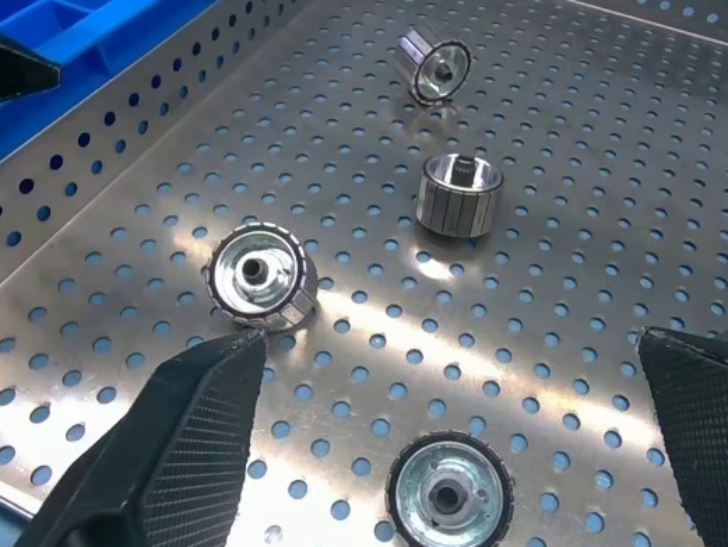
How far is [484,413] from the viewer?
8.37 inches

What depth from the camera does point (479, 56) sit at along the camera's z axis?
358mm

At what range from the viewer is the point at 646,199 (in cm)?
28.6

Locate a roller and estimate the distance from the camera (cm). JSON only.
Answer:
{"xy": [452, 498], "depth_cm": 16.9}

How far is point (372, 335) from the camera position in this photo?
0.231 metres

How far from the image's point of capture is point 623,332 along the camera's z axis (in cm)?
23.7

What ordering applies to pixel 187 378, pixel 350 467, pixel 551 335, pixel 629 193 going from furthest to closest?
pixel 629 193 > pixel 551 335 > pixel 350 467 > pixel 187 378

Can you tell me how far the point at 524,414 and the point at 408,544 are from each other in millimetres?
73

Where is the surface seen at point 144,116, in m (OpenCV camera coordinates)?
(-0.108, -0.077, 0.279)

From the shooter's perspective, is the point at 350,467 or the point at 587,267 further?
the point at 587,267

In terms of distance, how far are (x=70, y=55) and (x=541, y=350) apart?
0.227 metres

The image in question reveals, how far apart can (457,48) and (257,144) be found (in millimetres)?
124

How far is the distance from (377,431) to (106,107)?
0.186 metres

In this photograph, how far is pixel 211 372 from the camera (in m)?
0.078

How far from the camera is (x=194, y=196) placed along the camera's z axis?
275 millimetres

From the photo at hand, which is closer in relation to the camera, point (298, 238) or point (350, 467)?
point (350, 467)

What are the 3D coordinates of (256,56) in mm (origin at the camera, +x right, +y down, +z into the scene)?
(-66, -134, 345)

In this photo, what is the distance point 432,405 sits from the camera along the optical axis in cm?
21.5
